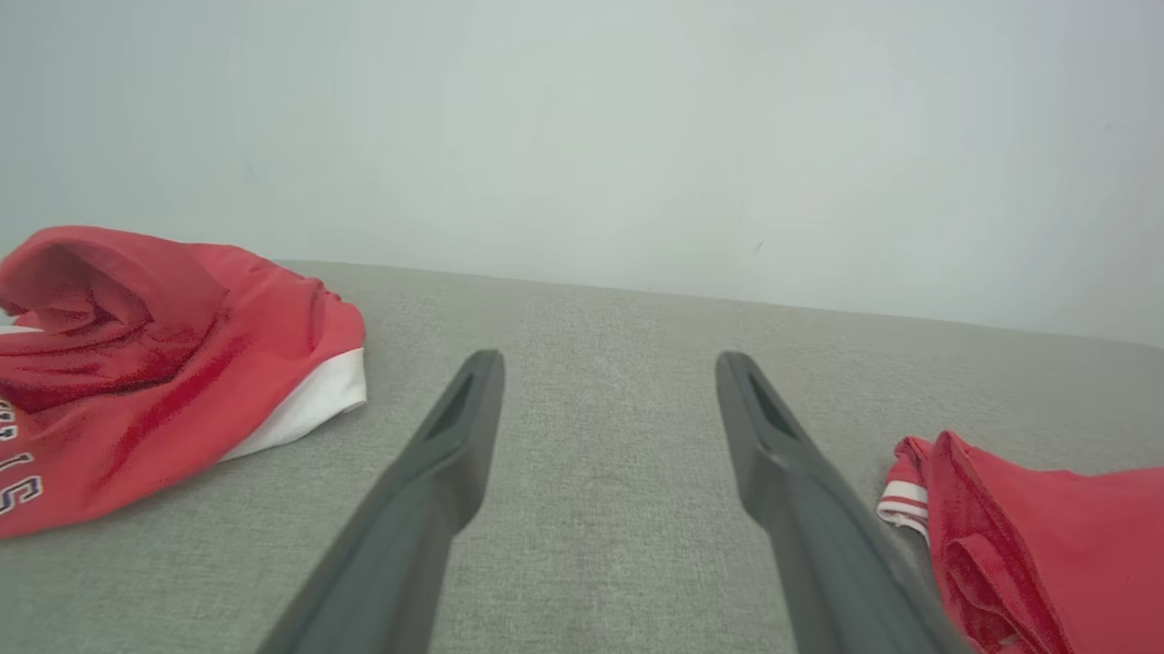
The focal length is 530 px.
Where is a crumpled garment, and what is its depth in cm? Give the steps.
Position in the image: (124, 368)
Opposite edges: (63, 227), (166, 488)
Apparent span = sqrt((166 - 63)^2 + (488 - 227)^2) = 281 px
Real span ≈ 10.9 cm
Distance from the camera = focal length * real span / apparent span = 530 * 10.9 / 281 = 20.6 cm
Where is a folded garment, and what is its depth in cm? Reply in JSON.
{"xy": [1095, 571], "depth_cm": 19.9}
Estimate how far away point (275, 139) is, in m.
0.568
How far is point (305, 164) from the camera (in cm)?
58.1
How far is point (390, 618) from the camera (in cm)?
6.2
